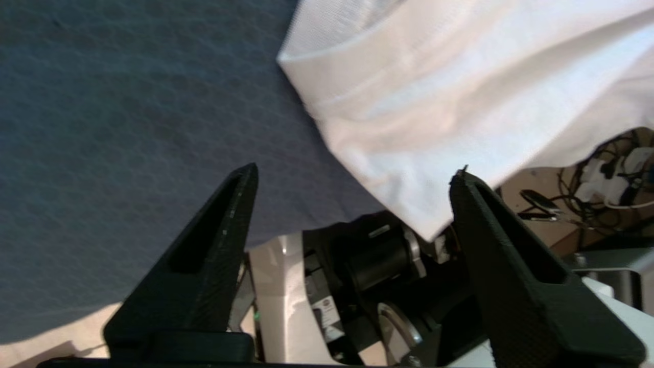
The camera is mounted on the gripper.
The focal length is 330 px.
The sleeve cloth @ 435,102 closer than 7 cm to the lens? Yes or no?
No
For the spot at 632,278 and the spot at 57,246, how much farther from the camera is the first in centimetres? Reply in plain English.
It's 18.4 cm deeper.
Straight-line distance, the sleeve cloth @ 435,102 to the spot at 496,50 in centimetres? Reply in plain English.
Somewhere around 3.8 cm.
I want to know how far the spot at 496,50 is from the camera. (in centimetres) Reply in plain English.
About 15.7 cm from the camera.
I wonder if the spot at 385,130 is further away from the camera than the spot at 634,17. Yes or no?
No
